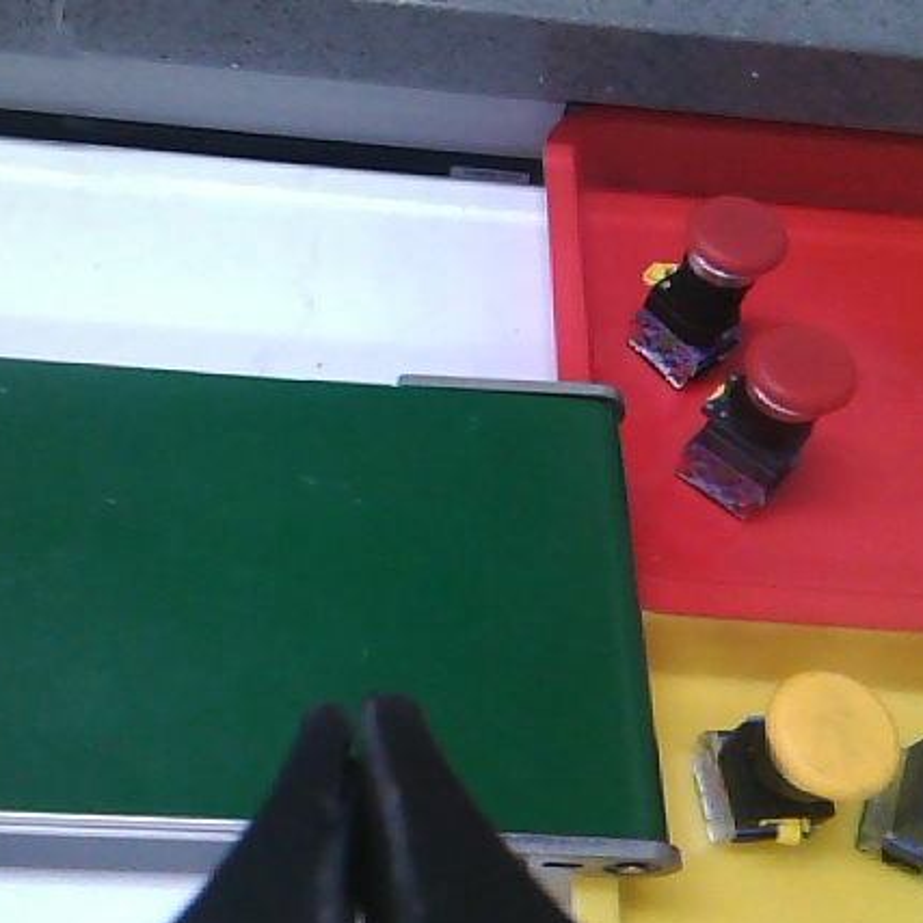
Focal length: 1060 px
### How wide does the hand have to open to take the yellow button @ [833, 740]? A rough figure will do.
4 centimeters

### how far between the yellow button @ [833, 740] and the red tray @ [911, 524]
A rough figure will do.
16 centimeters

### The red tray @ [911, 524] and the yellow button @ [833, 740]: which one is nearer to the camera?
the yellow button

